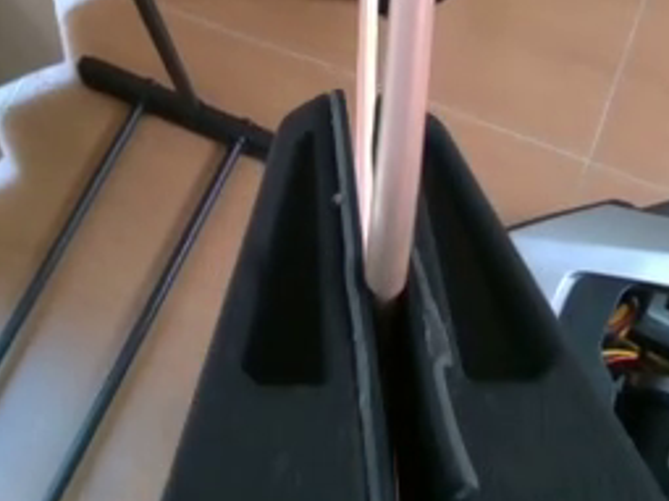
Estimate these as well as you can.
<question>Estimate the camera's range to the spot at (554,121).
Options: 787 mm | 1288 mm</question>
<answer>1288 mm</answer>
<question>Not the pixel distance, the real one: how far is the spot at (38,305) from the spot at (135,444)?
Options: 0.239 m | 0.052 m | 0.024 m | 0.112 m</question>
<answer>0.239 m</answer>
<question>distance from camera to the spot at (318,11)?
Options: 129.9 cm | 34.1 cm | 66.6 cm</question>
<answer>129.9 cm</answer>
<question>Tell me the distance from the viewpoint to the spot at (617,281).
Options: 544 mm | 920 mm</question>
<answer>920 mm</answer>
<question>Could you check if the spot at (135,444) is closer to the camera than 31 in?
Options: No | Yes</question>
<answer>No</answer>
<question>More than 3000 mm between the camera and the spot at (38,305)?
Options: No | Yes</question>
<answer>No</answer>
